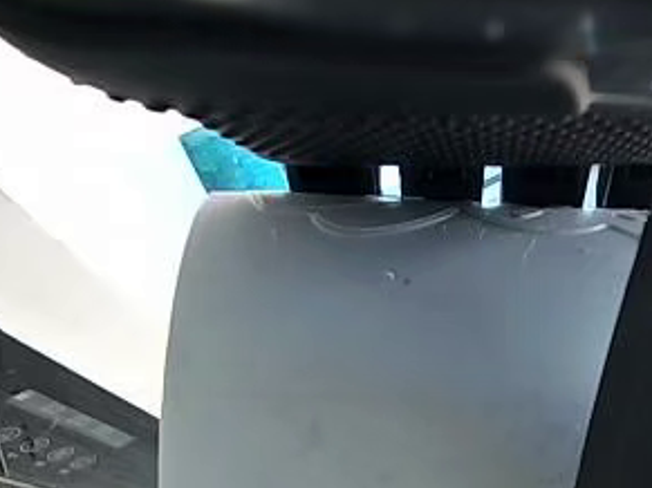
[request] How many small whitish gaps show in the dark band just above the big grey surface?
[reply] There are three small whitish gaps.
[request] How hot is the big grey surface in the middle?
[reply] Can't tell from the photo.
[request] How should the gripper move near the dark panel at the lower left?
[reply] Move slowly and keep clear of the panel so that none of its controls get pressed by accident.
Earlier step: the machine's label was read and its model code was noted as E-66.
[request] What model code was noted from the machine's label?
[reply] E-66
[request] What's the distance between the spot at (379,426) and the surface at (287,399)?
[reply] 1.2 cm
[request] What's the camera's distance to the spot at (379,426)?
[reply] 8.2 cm
